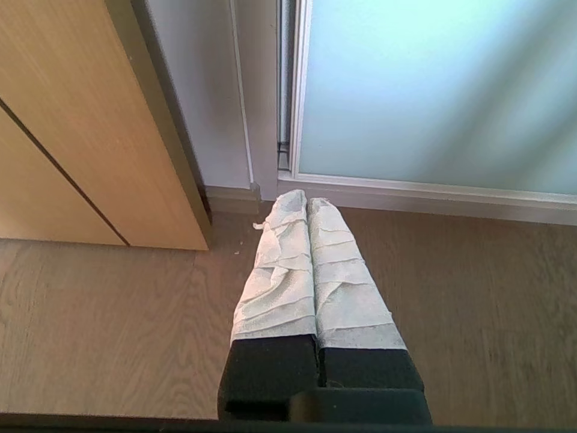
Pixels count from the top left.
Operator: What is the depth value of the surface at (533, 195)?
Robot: 724 mm.
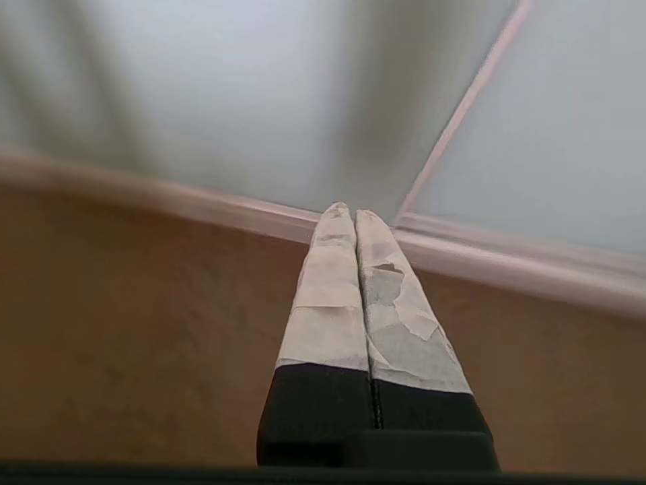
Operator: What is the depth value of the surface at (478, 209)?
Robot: 615 mm.
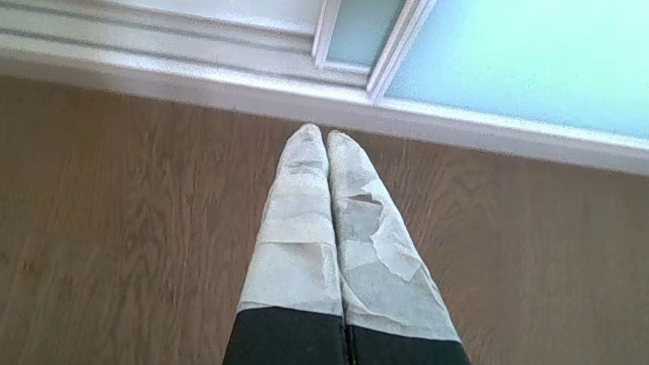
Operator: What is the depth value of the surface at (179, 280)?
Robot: 619 mm.
